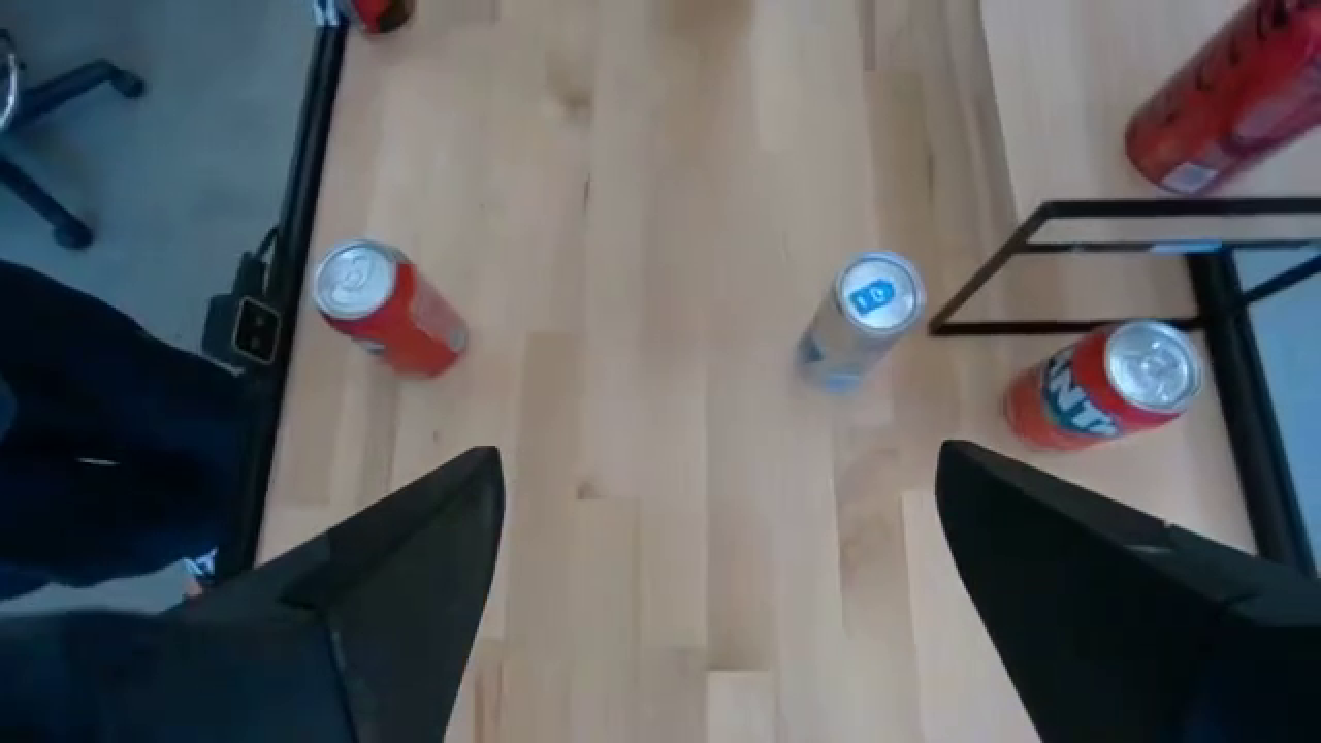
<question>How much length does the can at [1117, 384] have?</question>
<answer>Somewhere around 12.2 centimetres.</answer>
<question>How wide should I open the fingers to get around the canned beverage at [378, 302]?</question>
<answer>5.8 centimetres or so.</answer>
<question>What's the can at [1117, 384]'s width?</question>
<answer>6.3 centimetres</answer>
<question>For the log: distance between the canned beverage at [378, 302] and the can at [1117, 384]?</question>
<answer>Looks like 43.6 centimetres.</answer>
